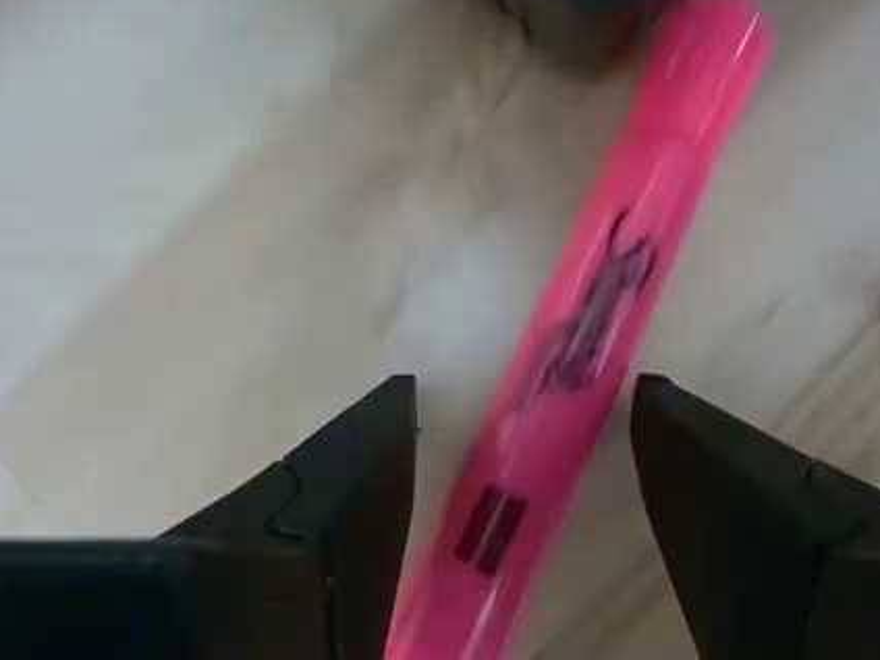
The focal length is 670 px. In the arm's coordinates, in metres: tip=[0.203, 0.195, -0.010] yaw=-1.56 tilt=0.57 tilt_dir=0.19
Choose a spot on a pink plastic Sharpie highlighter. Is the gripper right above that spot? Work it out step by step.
Pink plastic Sharpie highlighter: pixel (548, 411)
Where the gripper would land: (529, 409)
Error right in the picture ≈ 0.003 m
Error up in the picture ≈ 0.000 m
Picture right, in the arm's axes = (cos(yaw), sin(yaw)) = (cos(-1.56), sin(-1.56)) = (0.011, -1.000)
Picture up, in the arm's axes = (-sin(yaw), cos(yaw)) = (1.000, 0.011)
Move = error right * picture right + error up * picture up = 0.003 * (0.011, -1.000) + 0.000 * (1.000, 0.011) = (0.000, -0.003) m
Goal = tip + move = (0.203, 0.195) + (0.000, -0.003) = (0.203, 0.192) m
Length of the move = sqrt(0.000^2 + (-0.003)^2) = 0.003 m
Lined up (within 0.02 m)? 0.003 < 0.02, so yes
